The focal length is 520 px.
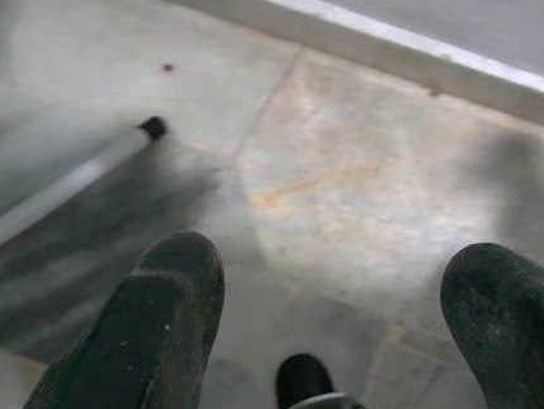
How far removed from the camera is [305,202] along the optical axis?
65.0cm

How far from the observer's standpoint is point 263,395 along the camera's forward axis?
62.3 centimetres

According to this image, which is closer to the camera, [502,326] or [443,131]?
[502,326]

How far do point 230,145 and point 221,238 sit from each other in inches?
4.65

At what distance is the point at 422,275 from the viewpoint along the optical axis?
628mm

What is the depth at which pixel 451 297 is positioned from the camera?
98 millimetres

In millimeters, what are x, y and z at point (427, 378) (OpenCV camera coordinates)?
(186, 209, 611)

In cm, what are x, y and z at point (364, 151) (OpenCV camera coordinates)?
(11.7, -6.6, 65.3)

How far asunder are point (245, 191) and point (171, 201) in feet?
0.307

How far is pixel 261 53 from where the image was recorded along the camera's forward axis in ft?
2.215

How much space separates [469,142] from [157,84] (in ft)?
1.321

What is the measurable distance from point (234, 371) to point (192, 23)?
0.443 meters

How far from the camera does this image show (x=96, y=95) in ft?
2.322

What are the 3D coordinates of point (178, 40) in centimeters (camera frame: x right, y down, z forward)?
(-12.1, -21.2, 68.7)

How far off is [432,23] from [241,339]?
16.39 inches

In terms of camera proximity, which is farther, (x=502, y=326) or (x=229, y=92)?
(x=229, y=92)

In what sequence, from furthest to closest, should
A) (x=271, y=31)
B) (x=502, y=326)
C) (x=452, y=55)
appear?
(x=271, y=31) → (x=452, y=55) → (x=502, y=326)

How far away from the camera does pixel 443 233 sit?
63.2cm

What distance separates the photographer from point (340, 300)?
2.070 ft

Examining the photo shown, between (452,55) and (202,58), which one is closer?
(452,55)

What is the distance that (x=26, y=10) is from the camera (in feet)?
2.666

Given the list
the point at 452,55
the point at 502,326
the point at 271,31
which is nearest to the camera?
the point at 502,326

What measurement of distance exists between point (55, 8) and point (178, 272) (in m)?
0.816
